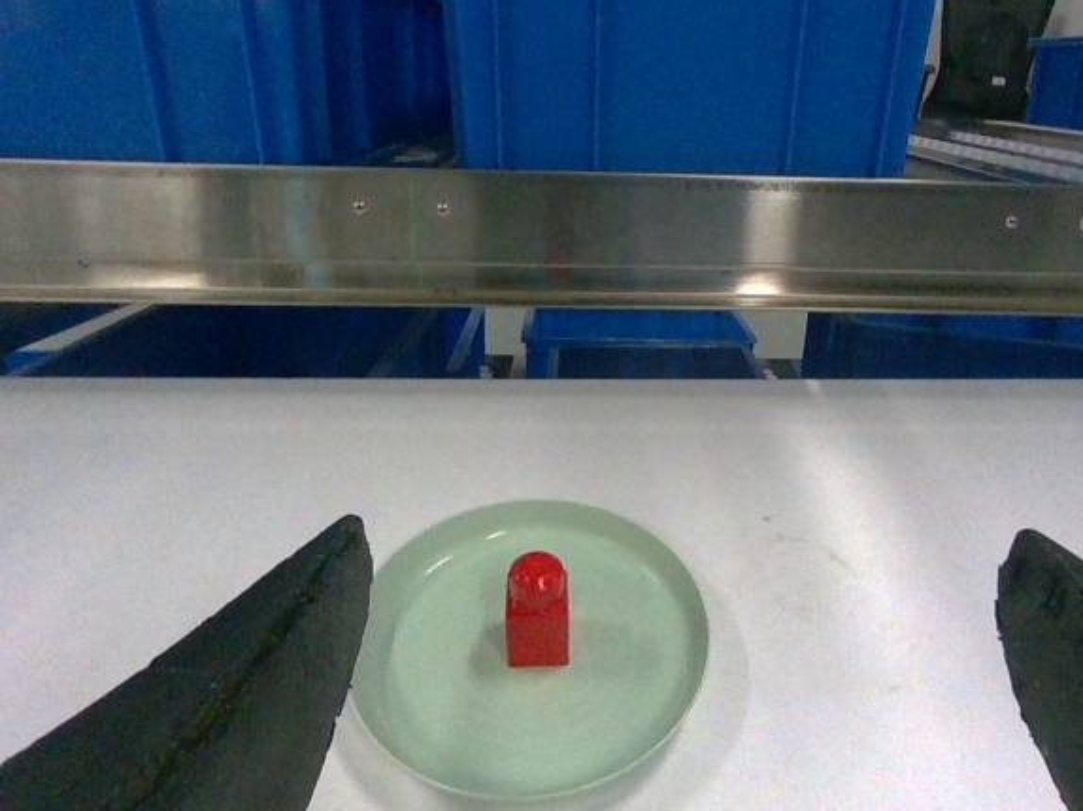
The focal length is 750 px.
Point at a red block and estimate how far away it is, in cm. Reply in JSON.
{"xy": [538, 610], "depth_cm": 36.1}
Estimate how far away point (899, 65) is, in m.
0.507
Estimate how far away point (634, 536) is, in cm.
44.6
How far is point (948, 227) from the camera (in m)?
0.553
